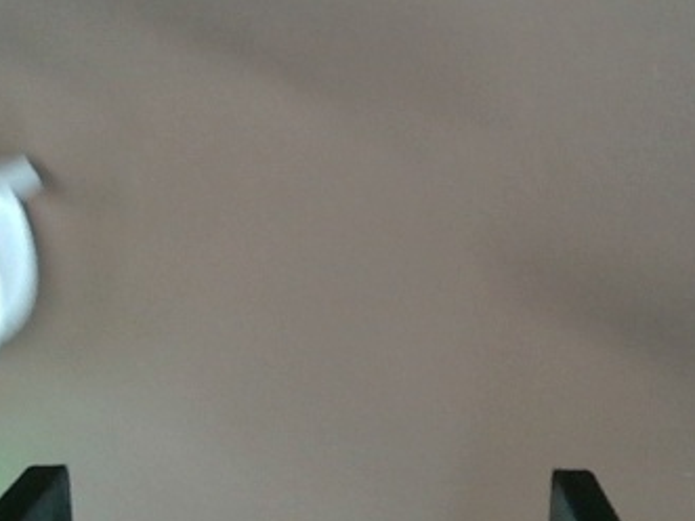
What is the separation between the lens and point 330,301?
0.321 m

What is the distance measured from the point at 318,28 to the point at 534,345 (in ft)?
0.460

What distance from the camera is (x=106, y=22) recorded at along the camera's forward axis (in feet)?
0.917

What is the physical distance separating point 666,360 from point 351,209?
0.410 ft

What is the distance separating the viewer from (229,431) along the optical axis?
1.262 feet

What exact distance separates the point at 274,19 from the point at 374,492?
222 mm

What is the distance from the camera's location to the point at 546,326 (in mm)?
298

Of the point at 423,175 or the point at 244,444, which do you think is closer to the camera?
the point at 423,175

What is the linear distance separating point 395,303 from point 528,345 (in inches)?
2.04

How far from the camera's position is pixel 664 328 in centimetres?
28.4

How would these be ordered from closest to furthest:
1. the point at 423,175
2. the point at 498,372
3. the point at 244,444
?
the point at 423,175 < the point at 498,372 < the point at 244,444

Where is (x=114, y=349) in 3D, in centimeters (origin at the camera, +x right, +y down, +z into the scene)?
(-10.6, 4.0, 37.6)

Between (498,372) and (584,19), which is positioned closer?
(584,19)

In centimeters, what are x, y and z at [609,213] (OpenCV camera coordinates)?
(8.6, -1.6, 26.4)

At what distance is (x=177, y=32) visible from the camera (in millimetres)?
274

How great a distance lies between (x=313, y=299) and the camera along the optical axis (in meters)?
0.323

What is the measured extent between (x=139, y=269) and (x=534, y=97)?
18.0 centimetres

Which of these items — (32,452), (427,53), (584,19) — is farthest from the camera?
(32,452)

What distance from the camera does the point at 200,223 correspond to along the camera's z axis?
1.045 feet

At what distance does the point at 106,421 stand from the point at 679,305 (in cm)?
27.4

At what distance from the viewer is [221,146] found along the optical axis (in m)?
0.295

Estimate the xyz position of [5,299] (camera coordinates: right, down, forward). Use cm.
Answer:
(-14.6, 1.6, 35.0)

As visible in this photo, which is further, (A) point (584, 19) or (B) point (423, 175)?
(B) point (423, 175)
